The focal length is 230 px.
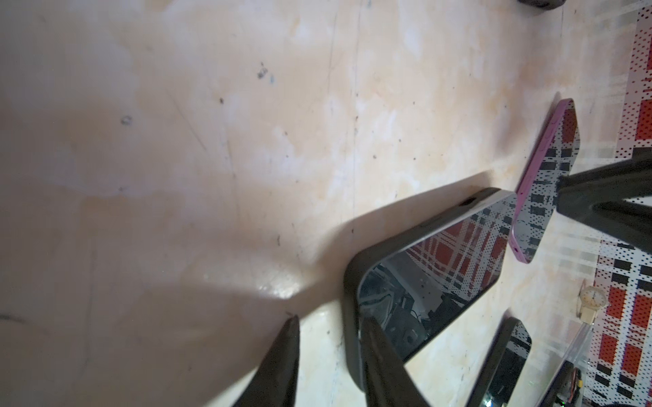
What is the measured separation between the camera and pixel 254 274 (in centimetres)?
8.7

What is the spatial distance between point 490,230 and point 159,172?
0.601 feet

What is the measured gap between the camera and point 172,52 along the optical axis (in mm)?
64

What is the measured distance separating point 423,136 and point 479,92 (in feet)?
0.204

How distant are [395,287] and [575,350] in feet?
2.044

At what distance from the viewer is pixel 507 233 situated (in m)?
0.174

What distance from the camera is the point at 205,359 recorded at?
3.20 inches

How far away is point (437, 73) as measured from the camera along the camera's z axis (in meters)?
0.125

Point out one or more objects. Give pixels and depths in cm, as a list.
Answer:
- case [350, 299]: 10.5 cm

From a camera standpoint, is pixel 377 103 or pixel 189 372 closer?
pixel 189 372

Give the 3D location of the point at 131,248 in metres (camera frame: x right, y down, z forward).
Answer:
(-0.057, 0.013, 0.066)

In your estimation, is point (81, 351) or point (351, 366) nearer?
point (81, 351)

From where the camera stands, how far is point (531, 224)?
0.214 meters

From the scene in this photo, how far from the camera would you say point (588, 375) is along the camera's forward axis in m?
0.565

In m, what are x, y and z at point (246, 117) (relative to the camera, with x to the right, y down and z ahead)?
(-0.028, -0.026, 0.077)

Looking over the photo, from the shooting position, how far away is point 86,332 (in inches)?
2.49

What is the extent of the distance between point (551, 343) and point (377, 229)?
17.24 inches

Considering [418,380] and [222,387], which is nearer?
[222,387]
